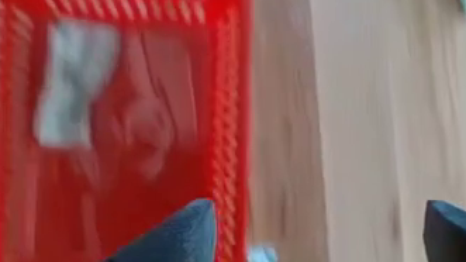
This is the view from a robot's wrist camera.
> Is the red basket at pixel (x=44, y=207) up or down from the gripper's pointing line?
You'd move down.
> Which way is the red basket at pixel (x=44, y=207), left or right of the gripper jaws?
Looks like left.
